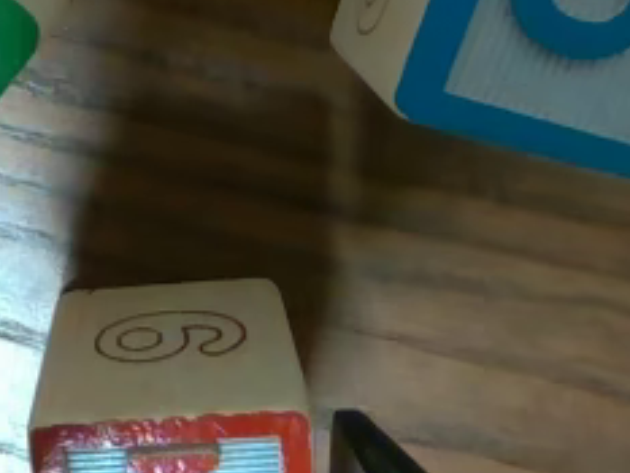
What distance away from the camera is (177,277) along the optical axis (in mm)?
117

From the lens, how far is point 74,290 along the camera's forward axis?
11.5 cm

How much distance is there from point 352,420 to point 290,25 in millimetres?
46

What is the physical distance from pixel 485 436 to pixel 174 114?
0.07 meters

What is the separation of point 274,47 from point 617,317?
6.0 cm

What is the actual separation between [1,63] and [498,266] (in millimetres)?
74

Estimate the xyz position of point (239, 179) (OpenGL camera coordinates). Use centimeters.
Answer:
(-1.0, 0.7, -11.3)

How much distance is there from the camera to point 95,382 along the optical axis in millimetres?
96

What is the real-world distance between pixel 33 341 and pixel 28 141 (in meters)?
0.03

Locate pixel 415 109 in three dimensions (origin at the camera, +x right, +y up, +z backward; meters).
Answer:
(0.009, 0.011, -0.081)

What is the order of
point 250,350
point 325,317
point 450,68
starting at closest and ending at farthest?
point 450,68 < point 250,350 < point 325,317

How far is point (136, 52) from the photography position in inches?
4.11

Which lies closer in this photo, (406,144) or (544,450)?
(406,144)

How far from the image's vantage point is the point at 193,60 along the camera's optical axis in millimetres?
106

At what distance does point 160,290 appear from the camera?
0.12 metres

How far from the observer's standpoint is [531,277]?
0.411 ft

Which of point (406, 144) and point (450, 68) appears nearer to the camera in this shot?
point (450, 68)

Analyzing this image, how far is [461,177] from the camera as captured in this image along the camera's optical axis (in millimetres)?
118

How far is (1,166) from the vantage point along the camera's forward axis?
0.11 meters

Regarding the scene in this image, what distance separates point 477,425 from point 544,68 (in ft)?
0.22

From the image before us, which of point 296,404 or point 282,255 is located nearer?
point 296,404

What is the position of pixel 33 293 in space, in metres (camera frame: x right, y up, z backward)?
(-0.038, -0.008, -0.115)

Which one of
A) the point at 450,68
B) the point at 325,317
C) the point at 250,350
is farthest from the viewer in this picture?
the point at 325,317
